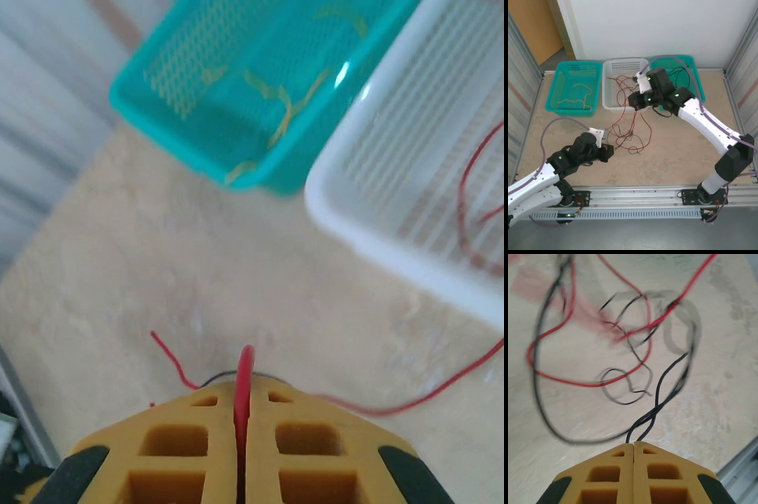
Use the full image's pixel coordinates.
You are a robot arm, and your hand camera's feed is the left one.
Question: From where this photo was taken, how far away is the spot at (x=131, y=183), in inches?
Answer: 21.8 inches or so.

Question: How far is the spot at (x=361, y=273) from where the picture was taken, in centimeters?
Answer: It's roughly 37.5 centimeters from the lens.

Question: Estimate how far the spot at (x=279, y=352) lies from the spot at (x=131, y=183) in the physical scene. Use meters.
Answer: My estimate is 0.315 meters.

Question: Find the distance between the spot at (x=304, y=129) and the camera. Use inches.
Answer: Somewhere near 12.8 inches.

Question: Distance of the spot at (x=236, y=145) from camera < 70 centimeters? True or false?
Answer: true

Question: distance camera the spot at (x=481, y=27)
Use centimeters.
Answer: 35.8 centimeters.

